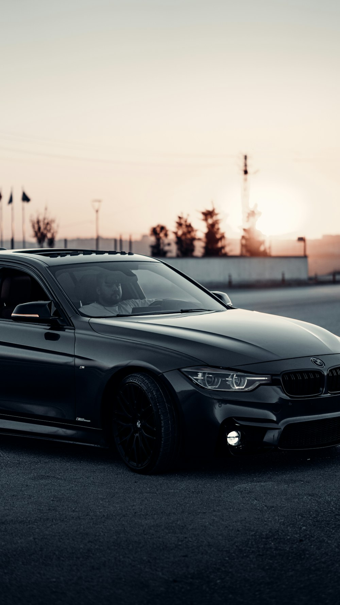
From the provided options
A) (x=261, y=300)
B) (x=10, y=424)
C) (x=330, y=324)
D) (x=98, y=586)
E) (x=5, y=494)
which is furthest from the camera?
(x=261, y=300)

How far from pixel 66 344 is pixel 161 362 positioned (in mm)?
870

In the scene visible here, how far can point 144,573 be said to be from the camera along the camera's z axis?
362 cm

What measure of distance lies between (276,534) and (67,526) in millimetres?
1116

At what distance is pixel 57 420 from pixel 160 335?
1.09 m

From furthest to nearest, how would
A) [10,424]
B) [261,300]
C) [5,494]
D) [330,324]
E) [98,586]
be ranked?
1. [261,300]
2. [330,324]
3. [10,424]
4. [5,494]
5. [98,586]

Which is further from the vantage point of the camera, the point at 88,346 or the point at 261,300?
the point at 261,300

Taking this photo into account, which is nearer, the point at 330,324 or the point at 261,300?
the point at 330,324

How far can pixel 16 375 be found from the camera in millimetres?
6129

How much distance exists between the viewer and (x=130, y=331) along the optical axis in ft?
18.3

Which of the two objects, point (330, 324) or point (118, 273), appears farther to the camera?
point (330, 324)

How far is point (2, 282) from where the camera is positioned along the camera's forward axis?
22.6ft

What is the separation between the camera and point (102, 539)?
411 cm

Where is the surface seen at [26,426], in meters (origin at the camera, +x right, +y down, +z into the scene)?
(-1.09, 0.94, 6.17)

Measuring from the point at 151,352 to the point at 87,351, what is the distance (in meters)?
0.56

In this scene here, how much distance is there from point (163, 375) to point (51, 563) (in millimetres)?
1736

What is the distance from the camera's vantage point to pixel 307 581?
350cm

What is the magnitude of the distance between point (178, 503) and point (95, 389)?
3.79ft

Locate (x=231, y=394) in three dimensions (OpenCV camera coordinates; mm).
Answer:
(390, 583, 5133)

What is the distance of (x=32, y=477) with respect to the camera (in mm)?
5430

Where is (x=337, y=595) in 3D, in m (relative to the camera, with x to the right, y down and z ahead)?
(0.69, 1.21, 3.35)

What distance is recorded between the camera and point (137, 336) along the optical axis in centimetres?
551

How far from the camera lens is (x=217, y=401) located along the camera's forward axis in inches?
202
